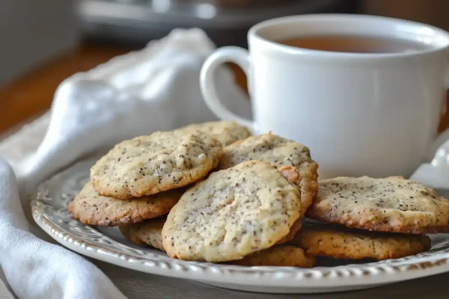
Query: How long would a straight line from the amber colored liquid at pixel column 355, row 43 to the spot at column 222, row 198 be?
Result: ~0.172 metres
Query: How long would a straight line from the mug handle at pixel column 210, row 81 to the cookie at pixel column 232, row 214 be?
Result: ~0.147 metres
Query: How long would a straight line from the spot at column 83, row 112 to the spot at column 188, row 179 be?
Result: ~0.131 metres
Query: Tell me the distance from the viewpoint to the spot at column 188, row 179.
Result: ~0.364 metres
